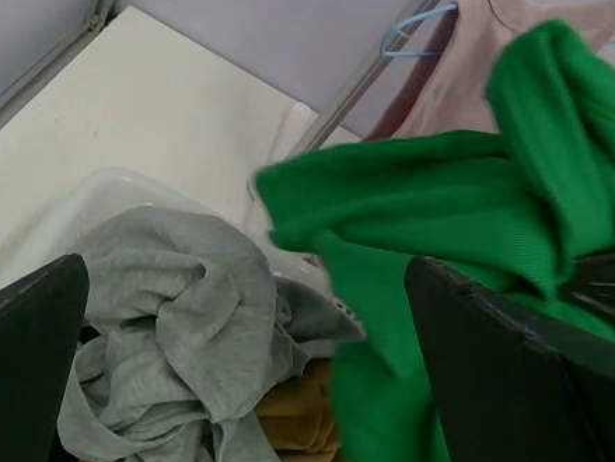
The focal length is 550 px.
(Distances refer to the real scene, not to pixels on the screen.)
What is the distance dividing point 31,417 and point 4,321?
0.026 metres

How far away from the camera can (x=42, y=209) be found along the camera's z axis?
19.42 inches

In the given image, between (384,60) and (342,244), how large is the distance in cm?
31.9

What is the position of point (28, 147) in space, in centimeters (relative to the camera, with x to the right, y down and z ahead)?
(-28.2, -8.4, 52.6)

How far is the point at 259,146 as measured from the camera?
72.5 centimetres

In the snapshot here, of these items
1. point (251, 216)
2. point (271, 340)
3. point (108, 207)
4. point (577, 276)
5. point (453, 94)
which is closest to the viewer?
point (577, 276)

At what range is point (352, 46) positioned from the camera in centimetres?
77.4

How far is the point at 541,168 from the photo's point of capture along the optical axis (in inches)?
8.83

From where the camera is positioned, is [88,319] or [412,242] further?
[88,319]

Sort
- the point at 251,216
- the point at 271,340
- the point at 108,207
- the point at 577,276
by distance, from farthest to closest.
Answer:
1. the point at 251,216
2. the point at 108,207
3. the point at 271,340
4. the point at 577,276

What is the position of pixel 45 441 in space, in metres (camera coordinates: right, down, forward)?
(-0.057, 0.046, 0.117)

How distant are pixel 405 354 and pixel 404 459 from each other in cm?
6.4

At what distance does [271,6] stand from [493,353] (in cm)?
73.2

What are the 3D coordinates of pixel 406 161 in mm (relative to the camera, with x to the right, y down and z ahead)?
(51, -36, 285)

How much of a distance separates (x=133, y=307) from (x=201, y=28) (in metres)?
0.557

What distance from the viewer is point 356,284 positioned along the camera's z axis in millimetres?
252

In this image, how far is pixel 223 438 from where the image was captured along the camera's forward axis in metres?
0.323

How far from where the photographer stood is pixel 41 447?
0.115 metres

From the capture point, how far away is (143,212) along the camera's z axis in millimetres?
391

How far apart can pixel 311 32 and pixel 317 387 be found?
0.544 meters

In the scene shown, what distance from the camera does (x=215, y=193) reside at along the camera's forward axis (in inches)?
24.72

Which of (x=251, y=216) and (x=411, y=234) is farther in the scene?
(x=251, y=216)

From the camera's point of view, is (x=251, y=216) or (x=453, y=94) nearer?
(x=453, y=94)
